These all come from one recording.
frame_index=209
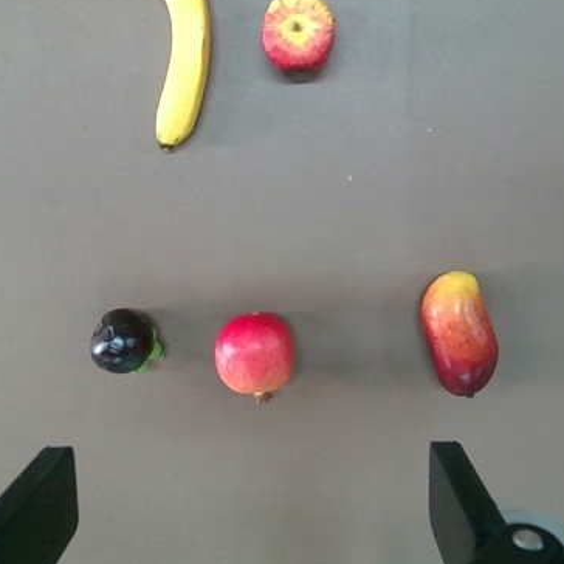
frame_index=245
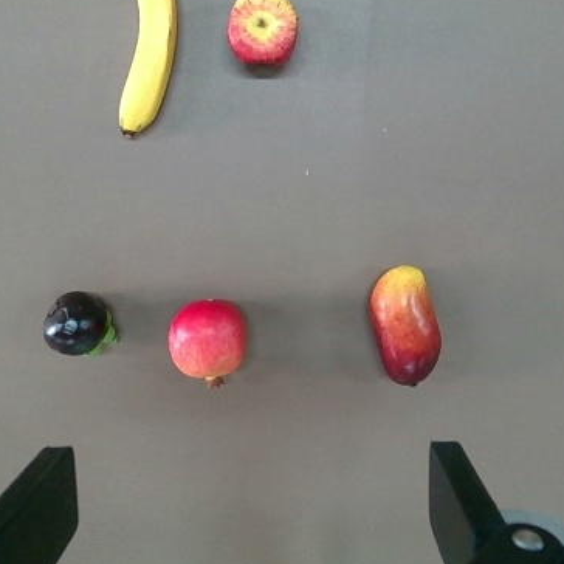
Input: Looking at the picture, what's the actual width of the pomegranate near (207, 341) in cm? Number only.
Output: 7.6
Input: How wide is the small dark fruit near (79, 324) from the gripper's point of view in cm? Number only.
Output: 6.5
